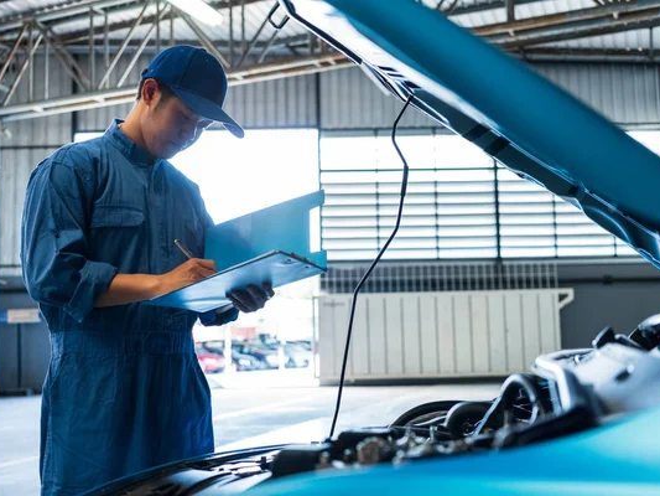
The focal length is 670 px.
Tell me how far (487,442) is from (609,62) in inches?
466

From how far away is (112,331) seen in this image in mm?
1598

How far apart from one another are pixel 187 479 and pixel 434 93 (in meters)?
0.88

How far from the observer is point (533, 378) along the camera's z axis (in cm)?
119

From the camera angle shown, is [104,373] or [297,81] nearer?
[104,373]

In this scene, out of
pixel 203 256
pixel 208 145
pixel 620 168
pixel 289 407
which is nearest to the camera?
pixel 620 168

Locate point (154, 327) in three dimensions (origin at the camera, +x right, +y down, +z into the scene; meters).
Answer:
(-0.44, 0.20, 1.66)

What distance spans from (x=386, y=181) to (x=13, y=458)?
7269 mm

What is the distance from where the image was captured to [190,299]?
154 cm

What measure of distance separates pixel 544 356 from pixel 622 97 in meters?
11.3

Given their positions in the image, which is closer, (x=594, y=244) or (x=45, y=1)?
(x=45, y=1)

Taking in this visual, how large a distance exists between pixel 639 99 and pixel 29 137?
1028 centimetres

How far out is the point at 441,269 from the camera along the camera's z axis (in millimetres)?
10940

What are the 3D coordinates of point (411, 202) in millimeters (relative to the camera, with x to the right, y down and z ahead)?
(1337, -740, 10930)

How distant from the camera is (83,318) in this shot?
1510mm

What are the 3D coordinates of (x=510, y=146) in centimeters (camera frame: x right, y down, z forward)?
(36, -20, 134)

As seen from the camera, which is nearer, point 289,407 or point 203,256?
point 203,256

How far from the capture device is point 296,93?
11.1 m

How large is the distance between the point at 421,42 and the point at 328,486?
2.00ft

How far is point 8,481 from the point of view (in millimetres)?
4454

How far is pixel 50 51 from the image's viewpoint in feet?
36.9

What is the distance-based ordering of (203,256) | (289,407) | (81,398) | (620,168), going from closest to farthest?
1. (620,168)
2. (81,398)
3. (203,256)
4. (289,407)

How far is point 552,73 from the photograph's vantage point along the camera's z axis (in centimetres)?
1144
